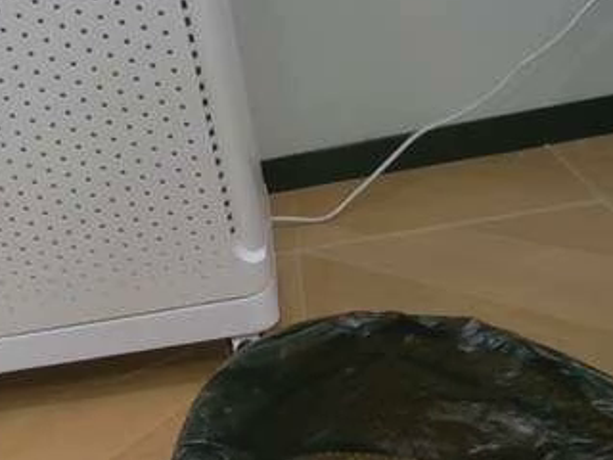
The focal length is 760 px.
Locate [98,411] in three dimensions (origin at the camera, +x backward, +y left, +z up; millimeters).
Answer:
(-790, 227, -198)

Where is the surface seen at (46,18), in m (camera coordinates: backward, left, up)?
(-0.634, 0.220, 0.179)

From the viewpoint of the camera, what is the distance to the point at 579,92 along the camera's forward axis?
125.3 centimetres

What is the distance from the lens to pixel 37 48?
0.643 m

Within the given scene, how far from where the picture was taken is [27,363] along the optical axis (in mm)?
771

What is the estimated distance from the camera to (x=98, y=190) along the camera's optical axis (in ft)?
2.290

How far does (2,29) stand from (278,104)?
2.083 feet

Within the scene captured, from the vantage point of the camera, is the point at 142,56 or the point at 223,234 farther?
the point at 223,234

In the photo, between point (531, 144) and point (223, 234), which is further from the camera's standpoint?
point (531, 144)

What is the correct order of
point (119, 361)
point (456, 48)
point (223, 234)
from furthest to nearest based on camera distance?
point (456, 48) → point (119, 361) → point (223, 234)

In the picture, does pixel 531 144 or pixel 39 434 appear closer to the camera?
pixel 39 434

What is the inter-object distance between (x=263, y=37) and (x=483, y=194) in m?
0.403

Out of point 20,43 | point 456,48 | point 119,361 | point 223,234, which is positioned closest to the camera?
point 20,43

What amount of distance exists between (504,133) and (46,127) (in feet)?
2.636

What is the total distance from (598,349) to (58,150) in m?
0.549

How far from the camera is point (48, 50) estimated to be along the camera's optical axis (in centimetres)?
64.5

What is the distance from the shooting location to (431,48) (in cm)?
121.2

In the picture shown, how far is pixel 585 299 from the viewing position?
0.854 meters

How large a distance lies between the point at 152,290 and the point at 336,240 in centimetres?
39.1

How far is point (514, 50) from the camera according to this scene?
122.1 centimetres

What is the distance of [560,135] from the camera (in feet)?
4.163

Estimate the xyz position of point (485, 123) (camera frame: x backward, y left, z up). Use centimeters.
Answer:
(-125.6, -27.2, 16.1)

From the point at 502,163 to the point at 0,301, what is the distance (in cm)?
80.2
